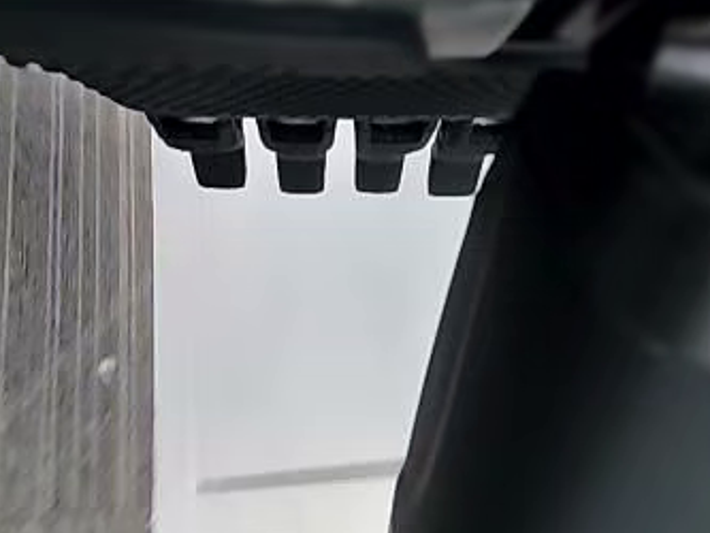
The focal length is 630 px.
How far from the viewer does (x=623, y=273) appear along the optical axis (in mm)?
51

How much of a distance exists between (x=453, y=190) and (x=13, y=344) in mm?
578

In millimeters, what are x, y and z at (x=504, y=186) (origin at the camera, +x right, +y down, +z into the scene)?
(14, -8, 63)

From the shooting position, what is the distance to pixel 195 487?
21.14 inches

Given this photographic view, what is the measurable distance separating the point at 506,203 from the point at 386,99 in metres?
0.02

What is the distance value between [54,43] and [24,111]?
664mm

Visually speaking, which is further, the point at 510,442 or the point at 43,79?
the point at 43,79

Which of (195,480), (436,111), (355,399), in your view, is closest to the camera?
(436,111)

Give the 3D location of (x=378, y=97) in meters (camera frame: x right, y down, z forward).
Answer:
(0.003, -0.019, 0.070)

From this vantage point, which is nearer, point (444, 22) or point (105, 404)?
point (444, 22)

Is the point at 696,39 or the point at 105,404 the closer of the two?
the point at 696,39

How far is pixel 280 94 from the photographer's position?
7.1 cm

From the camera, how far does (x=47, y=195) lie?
0.63 m

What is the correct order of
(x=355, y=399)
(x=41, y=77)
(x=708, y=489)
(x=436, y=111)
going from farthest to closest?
1. (x=41, y=77)
2. (x=355, y=399)
3. (x=436, y=111)
4. (x=708, y=489)

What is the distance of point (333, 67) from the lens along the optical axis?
6.1 cm

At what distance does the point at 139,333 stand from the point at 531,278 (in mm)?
642

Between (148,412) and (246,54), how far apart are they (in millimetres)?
630

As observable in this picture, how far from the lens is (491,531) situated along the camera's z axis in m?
0.06

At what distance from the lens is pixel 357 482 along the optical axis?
360 millimetres

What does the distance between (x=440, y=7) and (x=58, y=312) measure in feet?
2.06

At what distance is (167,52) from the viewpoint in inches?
2.37

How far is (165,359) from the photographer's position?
24.39 inches

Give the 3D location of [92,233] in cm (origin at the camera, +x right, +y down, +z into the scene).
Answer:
(-26.9, -3.4, 64.6)
